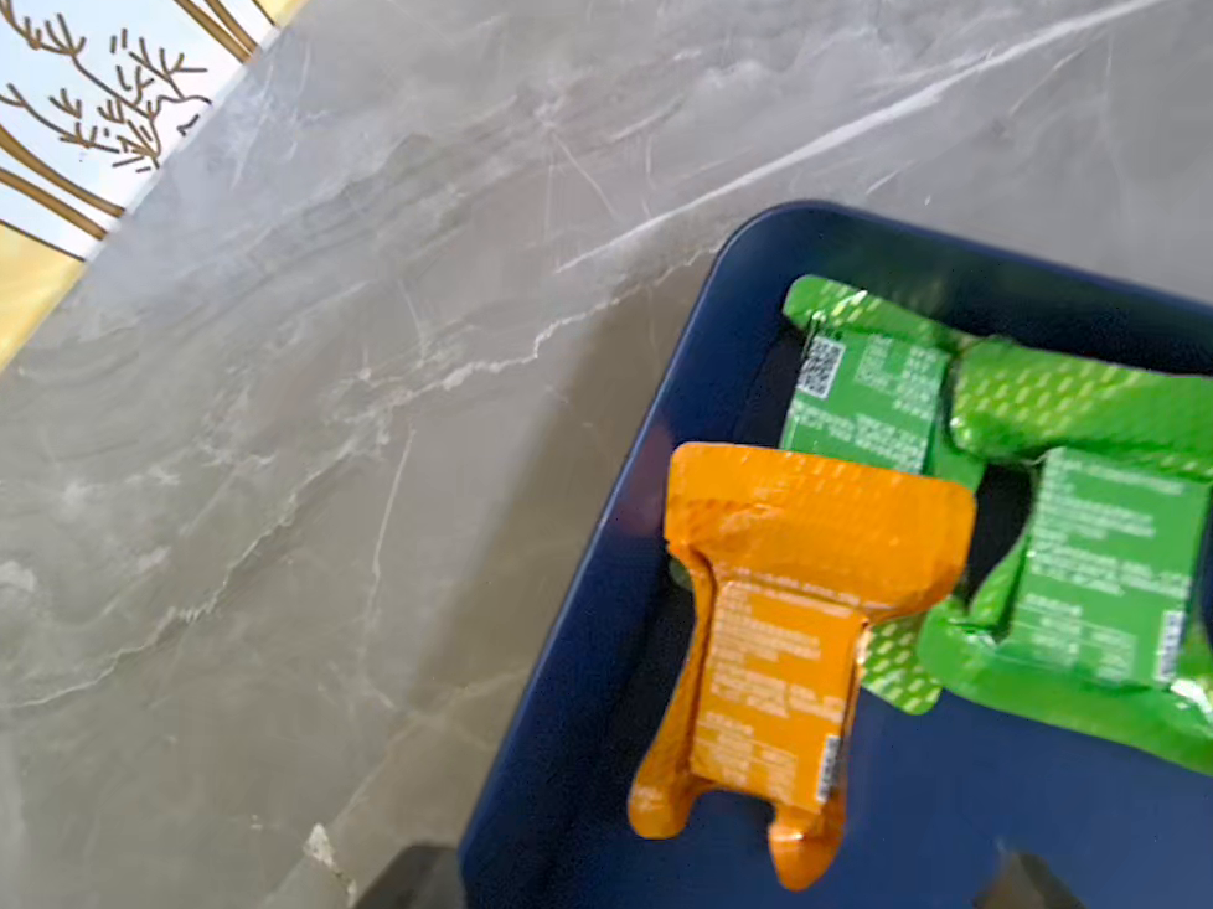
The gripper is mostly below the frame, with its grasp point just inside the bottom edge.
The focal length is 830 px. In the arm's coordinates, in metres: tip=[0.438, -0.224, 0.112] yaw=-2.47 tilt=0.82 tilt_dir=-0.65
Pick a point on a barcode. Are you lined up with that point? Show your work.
Barcode: at (822, 357)
Spot straight below the gripper: (807, 814)
Error right in the image ≈ 0.008 m
Error up in the image ≈ 0.097 m
Image right, in the arm's axes = (cos(yaw), sin(yaw)) = (cos(-2.47), sin(-2.47)) = (-0.783, -0.622)
Image up, in the arm's axes = (-sin(yaw), cos(yaw)) = (0.622, -0.783)
Move = error right × image right + error up × image up = 0.008 × (-0.783, -0.622) + 0.097 × (0.622, -0.783) = (0.054, -0.081) m
Goal = tip + move = (0.438, -0.224) + (0.054, -0.081) = (0.492, -0.305) m
Length of the move = √(0.054² + (-0.081)²) = 0.097 m
Lined up (within 0.02 m)? 0.097 ≥ 0.02, so no
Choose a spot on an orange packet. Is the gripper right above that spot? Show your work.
Orange packet: at (822, 548)
Spot straight below the gripper: (807, 814)
Error right in the image ≈ 0.007 m
Error up in the image ≈ 0.052 m
Image right, in the arm's axes = (cos(yaw), sin(yaw)) = (cos(-2.47), sin(-2.47)) = (-0.783, -0.622)
Image up, in the arm's axes = (-sin(yaw), cos(yaw)) = (0.622, -0.783)
Move = error right × image right + error up × image up = 0.007 × (-0.783, -0.622) + 0.052 × (0.622, -0.783) = (0.027, -0.045) m
Goal = tip + move = (0.438, -0.224) + (0.027, -0.045) = (0.465, -0.269) m
Length of the move = √(0.027² + (-0.045)²) = 0.052 m
Lined up (within 0.02 m)? 0.052 ≥ 0.02, so no
